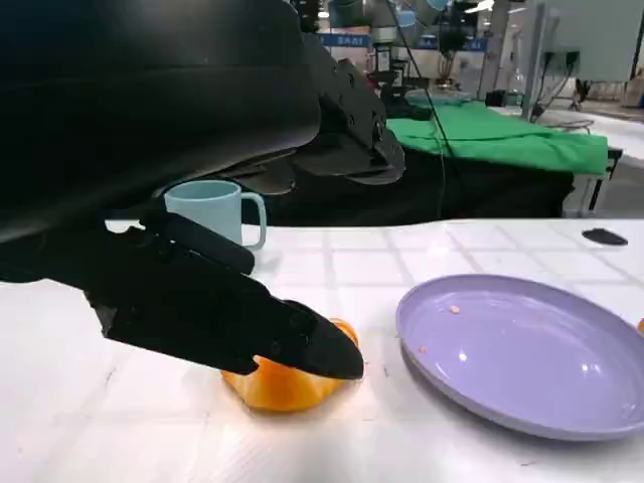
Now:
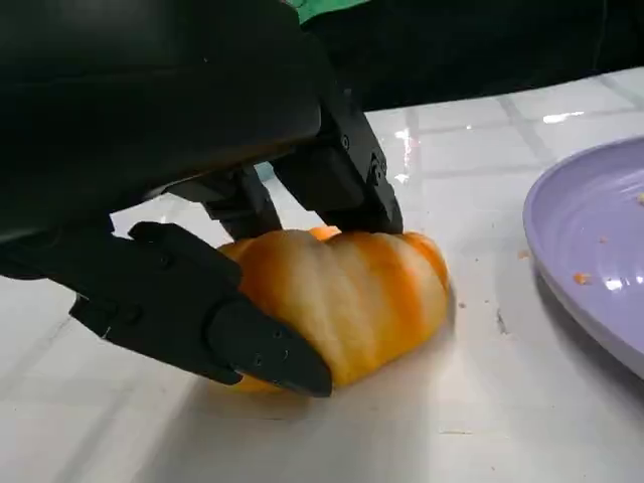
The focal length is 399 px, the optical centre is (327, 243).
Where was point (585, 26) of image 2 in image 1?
[433, 184]
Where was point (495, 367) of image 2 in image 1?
[384, 391]
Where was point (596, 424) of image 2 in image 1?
[425, 412]
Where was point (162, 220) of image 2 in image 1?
hidden
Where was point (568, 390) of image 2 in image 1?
[415, 400]
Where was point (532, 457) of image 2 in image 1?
[400, 426]
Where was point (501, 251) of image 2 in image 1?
[385, 334]
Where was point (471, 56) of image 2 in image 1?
[362, 190]
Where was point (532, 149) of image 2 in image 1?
[401, 272]
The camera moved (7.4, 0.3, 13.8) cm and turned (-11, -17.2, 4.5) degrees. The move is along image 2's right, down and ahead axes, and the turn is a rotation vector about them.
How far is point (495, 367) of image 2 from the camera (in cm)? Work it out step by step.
Same point in image 1: (384, 391)
Lens distortion: small
Without the rotation = (384, 391) rotated by (11, 17.2, -4.5) degrees = (519, 308)
Shift in y = 308 − 367 = -59 px
Pixels from centre = 308 − 243 = 65 px
Depth = (focal length × move down − pixels from centre × move ahead) / shift = (399 × 0.3 − 65 × 13.8) / (-59) = (119.7 − 897) / (-59) = -777.3 / (-59) = 13.2 cm
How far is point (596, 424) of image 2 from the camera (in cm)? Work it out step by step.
Same point in image 1: (425, 412)
Lens distortion: small
Without the rotation = (425, 412) rotated by (11, 17.2, -4.5) degrees = (567, 329)
Shift in y = 329 − 424 = -95 px
Pixels from centre = 329 − 243 = 86 px
Depth = (focal length × move down − pixels from centre × move ahead) / shift = (399 × 0.3 − 86 × 13.8) / (-95) = (119.7 − 1186.8) / (-95) = -1067.1 / (-95) = 11.2 cm
